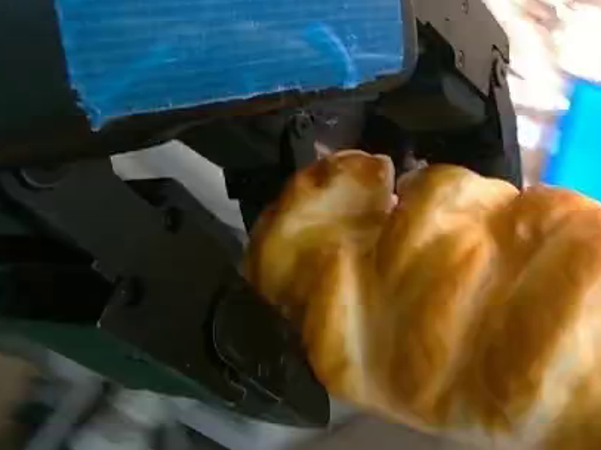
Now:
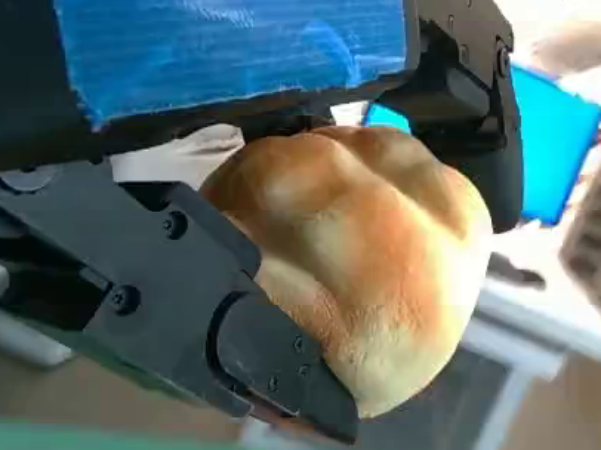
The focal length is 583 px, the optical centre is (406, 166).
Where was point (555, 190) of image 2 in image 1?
out of view
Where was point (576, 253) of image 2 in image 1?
out of view
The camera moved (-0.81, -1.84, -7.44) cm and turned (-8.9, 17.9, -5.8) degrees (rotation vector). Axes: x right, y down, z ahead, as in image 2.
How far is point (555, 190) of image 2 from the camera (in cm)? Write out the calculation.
Same point in image 1: out of view, so can't triangulate
Depth ≈ 135.3 cm
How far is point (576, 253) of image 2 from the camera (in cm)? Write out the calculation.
Same point in image 1: out of view, so can't triangulate
Depth ≈ 417.2 cm
